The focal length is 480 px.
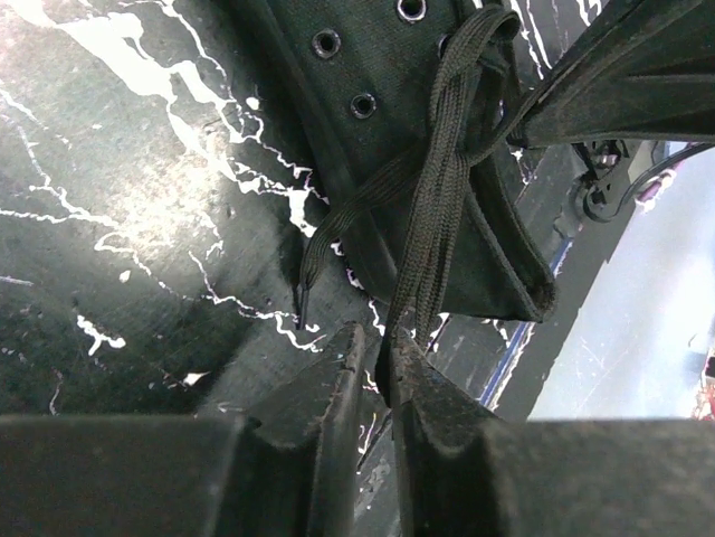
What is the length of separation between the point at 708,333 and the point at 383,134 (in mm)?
666

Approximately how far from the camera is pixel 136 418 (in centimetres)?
3.4

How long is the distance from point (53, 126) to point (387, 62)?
0.10 m

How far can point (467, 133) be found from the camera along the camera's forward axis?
143 mm

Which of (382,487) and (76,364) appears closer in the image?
(76,364)

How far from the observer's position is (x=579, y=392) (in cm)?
37.5

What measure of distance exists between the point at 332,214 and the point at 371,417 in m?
0.11

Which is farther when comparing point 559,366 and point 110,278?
point 559,366

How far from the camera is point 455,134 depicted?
138 mm

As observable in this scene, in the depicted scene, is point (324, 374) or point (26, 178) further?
point (26, 178)

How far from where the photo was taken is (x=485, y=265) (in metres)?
0.17

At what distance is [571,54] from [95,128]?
0.15 metres

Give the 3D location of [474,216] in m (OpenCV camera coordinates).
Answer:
(0.040, -0.018, 0.162)

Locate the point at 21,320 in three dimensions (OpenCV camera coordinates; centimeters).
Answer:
(-9.3, 1.4, 13.7)

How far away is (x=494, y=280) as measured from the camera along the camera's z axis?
0.17 metres

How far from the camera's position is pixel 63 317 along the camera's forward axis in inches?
5.65

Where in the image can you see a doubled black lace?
[439, 189]

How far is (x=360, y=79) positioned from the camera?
0.475 ft
